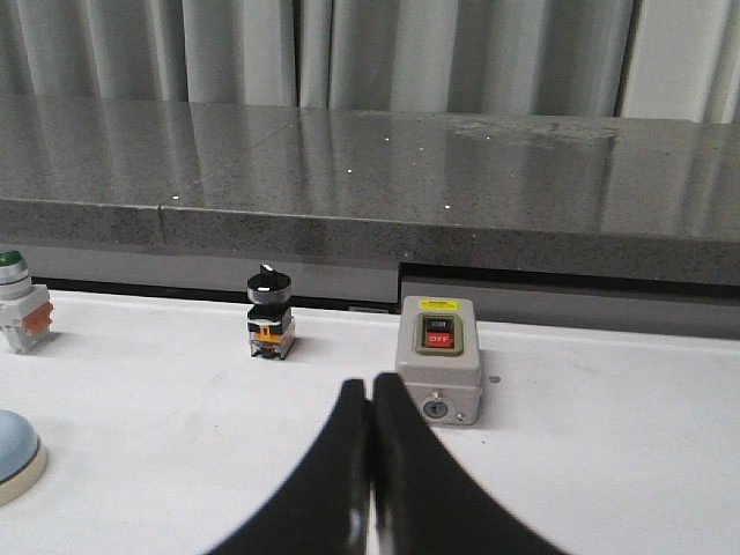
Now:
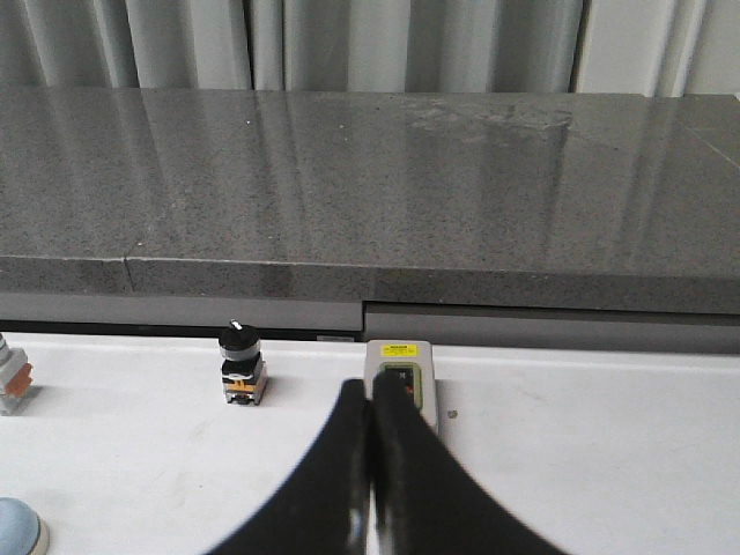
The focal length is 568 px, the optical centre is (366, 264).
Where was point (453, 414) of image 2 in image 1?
[496, 379]
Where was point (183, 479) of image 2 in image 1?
[198, 418]
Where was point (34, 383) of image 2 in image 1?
[52, 327]
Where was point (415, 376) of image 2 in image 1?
[456, 327]
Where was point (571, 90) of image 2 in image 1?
[616, 116]
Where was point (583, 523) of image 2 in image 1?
[650, 486]
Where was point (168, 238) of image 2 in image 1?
[204, 195]
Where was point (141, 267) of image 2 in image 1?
[175, 217]
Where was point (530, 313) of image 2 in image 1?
[581, 286]
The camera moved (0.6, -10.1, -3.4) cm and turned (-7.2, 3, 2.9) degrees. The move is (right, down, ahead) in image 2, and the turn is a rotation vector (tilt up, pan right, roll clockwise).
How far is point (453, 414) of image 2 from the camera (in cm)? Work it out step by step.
Same point in image 1: (496, 379)
Lens distortion: small
Corrected for the turn = (496, 379) rotated by (7.2, -3, -2.9) degrees = (467, 300)
Shift in y = 300 − 414 = -114 px
Pixels from centre = 300 − 264 = 36 px
Depth = (focal length × move down − pixels from centre × move ahead) / shift = (568 × (-10.1) − 36 × (-3.4)) / (-114) = (-5736.8 − (-122.4)) / (-114) = -5614.4 / (-114) = 49.2 cm
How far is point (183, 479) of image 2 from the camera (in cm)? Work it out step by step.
Same point in image 1: (198, 418)
Lens distortion: small
Corrected for the turn = (198, 418) rotated by (7.2, -3, -2.9) degrees = (176, 354)
Shift in y = 354 − 479 = -125 px
Pixels from centre = 354 − 264 = 90 px
Depth = (focal length × move down − pixels from centre × move ahead) / shift = (568 × (-10.1) − 90 × (-3.4)) / (-125) = (-5736.8 − (-306)) / (-125) = -5430.8 / (-125) = 43.4 cm
